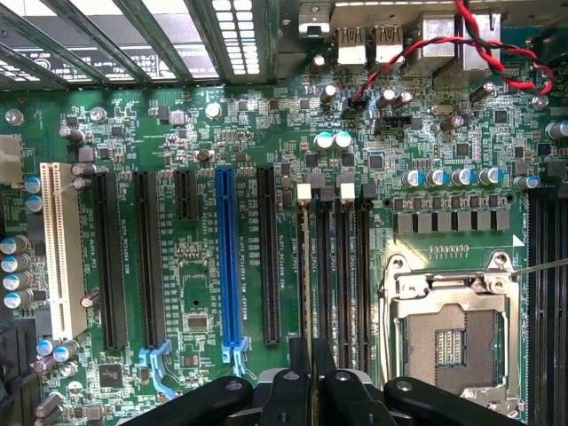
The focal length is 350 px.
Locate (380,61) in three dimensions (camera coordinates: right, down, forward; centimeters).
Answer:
(4.6, -7.4, 16.4)

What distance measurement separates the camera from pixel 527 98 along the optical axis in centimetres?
18.3

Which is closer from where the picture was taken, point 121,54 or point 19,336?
point 121,54

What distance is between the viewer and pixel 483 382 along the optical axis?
0.617ft

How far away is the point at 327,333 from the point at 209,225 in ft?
0.277

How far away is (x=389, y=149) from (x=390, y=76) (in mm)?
37

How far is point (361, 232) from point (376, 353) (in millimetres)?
66

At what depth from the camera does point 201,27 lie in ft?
0.387

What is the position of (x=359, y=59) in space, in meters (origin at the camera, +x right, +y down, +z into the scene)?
(0.036, -0.074, 0.164)

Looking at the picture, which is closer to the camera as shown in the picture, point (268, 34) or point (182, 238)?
point (268, 34)

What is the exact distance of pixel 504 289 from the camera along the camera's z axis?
0.601 ft

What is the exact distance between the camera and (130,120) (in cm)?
17.8

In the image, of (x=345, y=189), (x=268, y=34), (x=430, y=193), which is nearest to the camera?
(x=268, y=34)

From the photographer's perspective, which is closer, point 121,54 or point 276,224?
point 121,54

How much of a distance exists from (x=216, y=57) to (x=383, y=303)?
143 millimetres

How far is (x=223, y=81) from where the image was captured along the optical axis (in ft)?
0.572

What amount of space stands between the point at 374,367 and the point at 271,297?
0.223ft

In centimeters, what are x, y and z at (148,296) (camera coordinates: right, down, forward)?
(-7.0, 4.1, 18.1)

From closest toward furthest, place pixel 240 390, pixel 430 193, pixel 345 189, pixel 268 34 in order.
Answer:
pixel 240 390
pixel 268 34
pixel 345 189
pixel 430 193

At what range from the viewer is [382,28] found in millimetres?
161

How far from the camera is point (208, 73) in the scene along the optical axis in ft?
0.541

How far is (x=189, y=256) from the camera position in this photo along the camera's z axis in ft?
0.600

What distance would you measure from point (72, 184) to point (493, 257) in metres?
0.220
